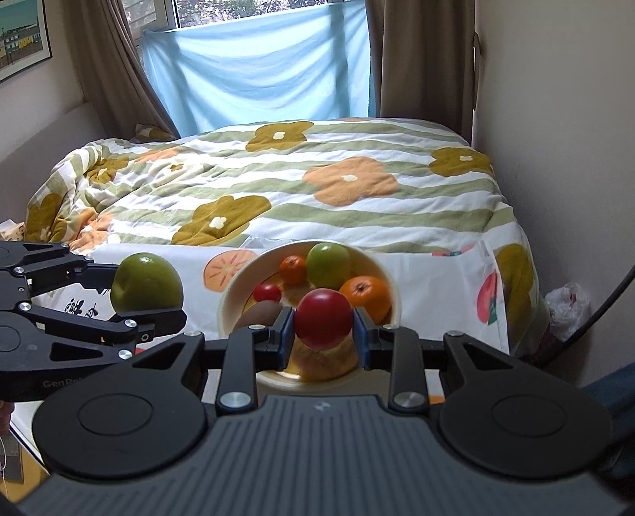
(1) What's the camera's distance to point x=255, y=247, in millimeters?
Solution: 583 millimeters.
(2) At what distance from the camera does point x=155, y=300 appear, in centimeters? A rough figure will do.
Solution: 16 centimeters.
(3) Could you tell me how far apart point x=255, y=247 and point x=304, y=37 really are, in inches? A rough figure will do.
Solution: 50 inches.
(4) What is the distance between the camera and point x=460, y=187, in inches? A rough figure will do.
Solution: 31 inches.
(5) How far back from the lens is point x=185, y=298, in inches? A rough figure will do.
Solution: 15 inches.
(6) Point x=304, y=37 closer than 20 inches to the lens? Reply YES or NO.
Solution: NO.
